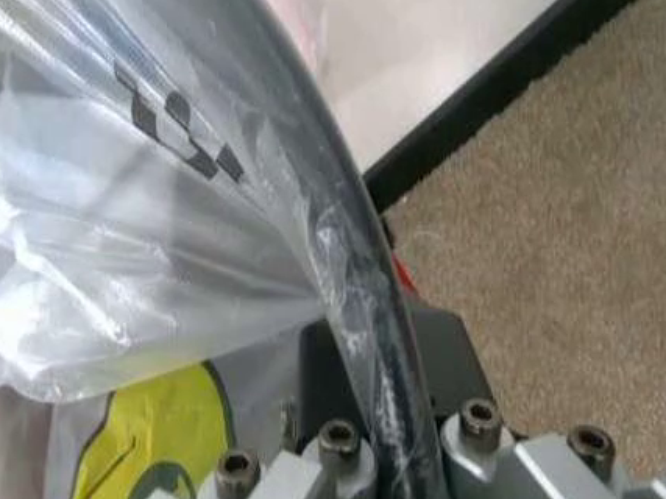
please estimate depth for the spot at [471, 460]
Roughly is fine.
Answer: Its depth is about 0.09 m.
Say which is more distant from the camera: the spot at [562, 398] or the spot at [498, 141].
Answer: The spot at [498, 141] is further.
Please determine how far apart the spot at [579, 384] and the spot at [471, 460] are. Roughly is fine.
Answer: 0.37 m
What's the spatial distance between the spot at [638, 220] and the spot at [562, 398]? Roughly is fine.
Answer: ~0.13 m
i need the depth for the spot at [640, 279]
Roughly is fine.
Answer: Roughly 0.41 m.
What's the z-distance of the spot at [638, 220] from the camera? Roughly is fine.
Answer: It's about 0.42 m away.
